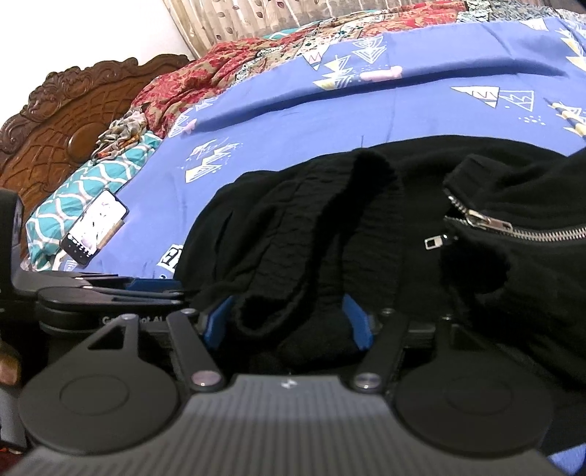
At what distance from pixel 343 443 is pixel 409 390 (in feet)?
0.066

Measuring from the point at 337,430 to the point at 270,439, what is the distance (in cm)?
1.3

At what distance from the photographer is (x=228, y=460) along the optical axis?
0.036 metres

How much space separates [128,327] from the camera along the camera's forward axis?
0.073 metres

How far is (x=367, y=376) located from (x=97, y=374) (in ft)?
0.215

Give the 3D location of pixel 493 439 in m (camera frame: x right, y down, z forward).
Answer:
(0.039, 0.038, 0.033)

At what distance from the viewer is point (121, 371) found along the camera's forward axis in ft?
0.167

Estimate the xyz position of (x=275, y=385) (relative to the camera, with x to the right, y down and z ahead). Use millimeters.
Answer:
(-5, 31, 55)

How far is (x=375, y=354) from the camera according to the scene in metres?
0.068

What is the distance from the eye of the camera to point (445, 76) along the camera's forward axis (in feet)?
1.063

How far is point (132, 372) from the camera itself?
5.1 centimetres

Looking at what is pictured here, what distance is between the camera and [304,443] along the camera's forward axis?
41mm

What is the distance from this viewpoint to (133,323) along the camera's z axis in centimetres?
7.7

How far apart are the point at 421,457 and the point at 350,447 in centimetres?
1.4

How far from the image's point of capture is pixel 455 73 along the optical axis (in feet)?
1.023

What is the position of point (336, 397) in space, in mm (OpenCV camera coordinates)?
(8, 32, 51)

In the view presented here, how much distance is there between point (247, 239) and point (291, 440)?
0.436 feet
